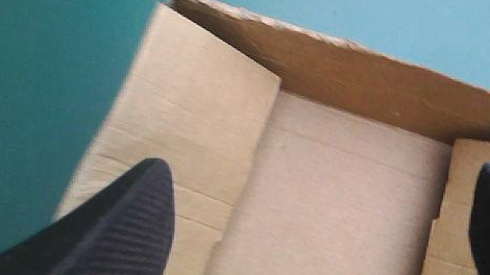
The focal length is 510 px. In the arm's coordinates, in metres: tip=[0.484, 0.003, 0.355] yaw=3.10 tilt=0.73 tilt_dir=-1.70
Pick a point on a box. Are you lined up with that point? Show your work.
Box: at (303, 141)
Spot straight below the gripper: (283, 237)
Gap right in the picture: about 0.013 m
Gap up in the picture: about 0.073 m
Picture right, in the arm's axes = (cos(yaw), sin(yaw)) = (cos(3.10), sin(3.10)) = (-0.999, 0.042)
Picture up, in the arm's axes = (-sin(yaw), cos(yaw)) = (-0.042, -0.999)
Move = gap right * picture right + gap up * picture up = 0.013 * (-0.999, 0.042) + 0.073 * (-0.042, -0.999) = (-0.016, -0.072) m
New position = tip + move = (0.484, 0.003) + (-0.016, -0.072) = (0.468, -0.069) m
Distance to move = sqrt((-0.016)^2 + (-0.072)^2) = 0.074 m
Lined up (within 0.02 m)? 0.074 >= 0.02, so no
